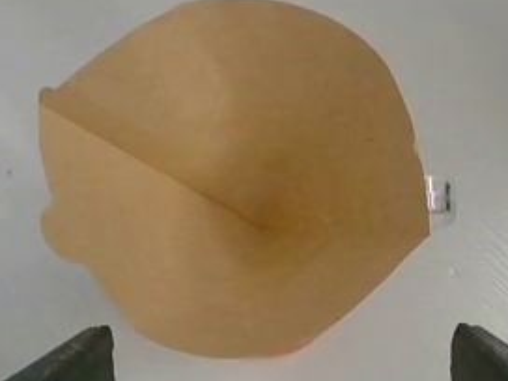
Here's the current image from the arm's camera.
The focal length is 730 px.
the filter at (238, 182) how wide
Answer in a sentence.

Measured across, the filter at (238, 182) comes to 0.104 m.

